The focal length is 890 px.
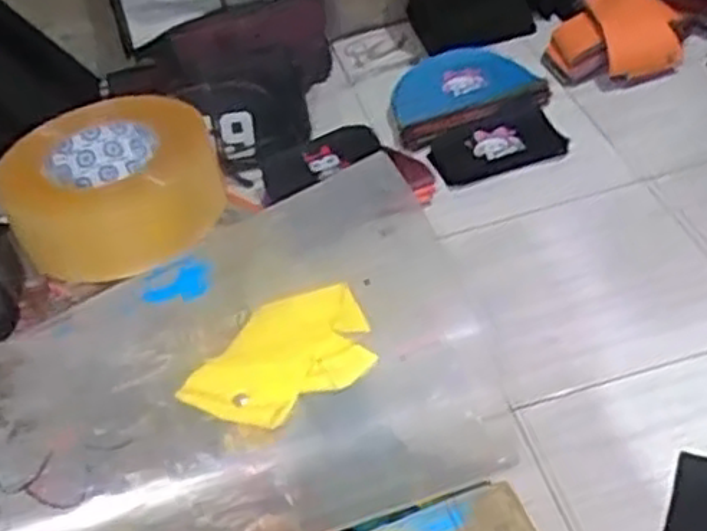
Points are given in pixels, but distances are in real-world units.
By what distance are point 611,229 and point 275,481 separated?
1068mm

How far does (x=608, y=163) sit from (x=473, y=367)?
49.7 centimetres

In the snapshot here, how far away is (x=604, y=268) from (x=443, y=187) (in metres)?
0.312

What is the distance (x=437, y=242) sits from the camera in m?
1.431

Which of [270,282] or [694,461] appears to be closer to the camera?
[694,461]

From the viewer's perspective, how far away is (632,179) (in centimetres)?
148.8

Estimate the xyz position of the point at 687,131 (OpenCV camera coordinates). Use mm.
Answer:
(575, -229, 1548)

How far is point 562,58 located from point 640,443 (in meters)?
0.810

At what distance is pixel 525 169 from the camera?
1.540 metres

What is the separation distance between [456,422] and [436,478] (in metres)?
0.080

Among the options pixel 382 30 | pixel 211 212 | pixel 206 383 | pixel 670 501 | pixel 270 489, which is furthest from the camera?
pixel 382 30

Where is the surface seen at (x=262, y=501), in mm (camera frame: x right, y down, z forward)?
(-47, 120, 451)

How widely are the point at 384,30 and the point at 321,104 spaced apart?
27.1 centimetres

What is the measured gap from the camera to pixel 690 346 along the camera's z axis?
1.234 m

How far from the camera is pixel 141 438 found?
1.628 feet

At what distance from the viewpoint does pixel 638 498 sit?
109.5 cm

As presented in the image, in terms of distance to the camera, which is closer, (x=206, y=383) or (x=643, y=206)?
(x=206, y=383)

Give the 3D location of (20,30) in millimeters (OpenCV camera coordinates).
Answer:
(-648, -455, 1740)

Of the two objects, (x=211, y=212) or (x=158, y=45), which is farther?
(x=158, y=45)

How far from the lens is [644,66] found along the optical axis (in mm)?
1656

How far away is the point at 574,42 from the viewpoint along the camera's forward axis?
66.19 inches

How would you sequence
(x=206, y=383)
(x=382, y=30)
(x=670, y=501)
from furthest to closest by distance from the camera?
(x=382, y=30) > (x=670, y=501) > (x=206, y=383)

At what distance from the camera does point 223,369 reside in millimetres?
515
